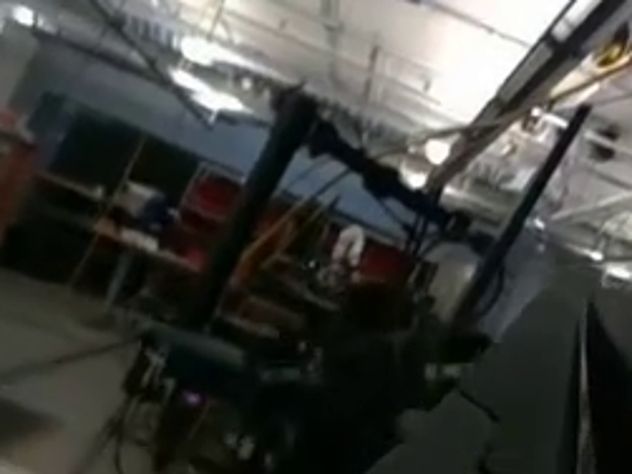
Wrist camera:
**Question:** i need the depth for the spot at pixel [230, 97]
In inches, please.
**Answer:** 179.0 inches

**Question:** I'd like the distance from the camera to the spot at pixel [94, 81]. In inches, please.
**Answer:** 178.1 inches

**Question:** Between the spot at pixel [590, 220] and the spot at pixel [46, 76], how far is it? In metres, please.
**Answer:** 2.905 metres

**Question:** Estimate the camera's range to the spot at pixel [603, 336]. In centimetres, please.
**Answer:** 8.5 centimetres

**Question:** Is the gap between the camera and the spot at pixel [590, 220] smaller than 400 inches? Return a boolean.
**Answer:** true

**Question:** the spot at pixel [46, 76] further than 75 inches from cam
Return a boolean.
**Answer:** true

